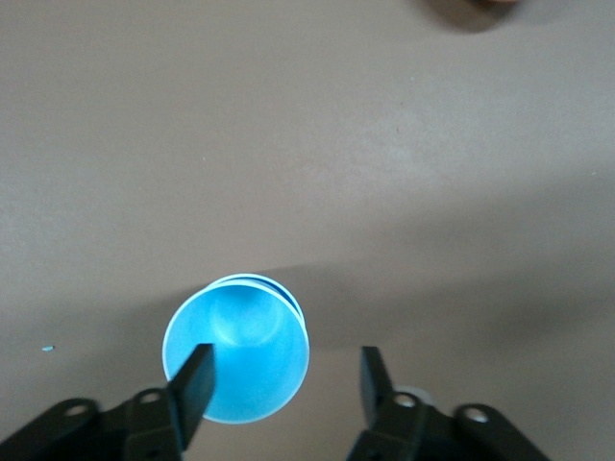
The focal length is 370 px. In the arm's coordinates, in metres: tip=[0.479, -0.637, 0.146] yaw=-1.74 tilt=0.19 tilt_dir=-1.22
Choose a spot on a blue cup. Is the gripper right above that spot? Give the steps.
Blue cup: at (246, 314)
Going straight down, the gripper lands at: (270, 314)
Error right in the image ≈ -0.018 m
Error up in the image ≈ 0.000 m
Image right, in the arm's axes = (cos(yaw), sin(yaw)) = (cos(-1.74), sin(-1.74)) = (-0.168, -0.986)
Image up, in the arm's axes = (-sin(yaw), cos(yaw)) = (0.986, -0.168)
Move = error right · image right + error up · image up = -0.018 · (-0.168, -0.986) + 0.000 · (0.986, -0.168) = (0.003, 0.018) m
Target = tip + move = (0.479, -0.637) + (0.003, 0.018) = (0.482, -0.619) m
Length of the move = √(0.003² + 0.018²) = 0.018 m
Lined up (within 0.02 m)? 0.018 < 0.02, so yes
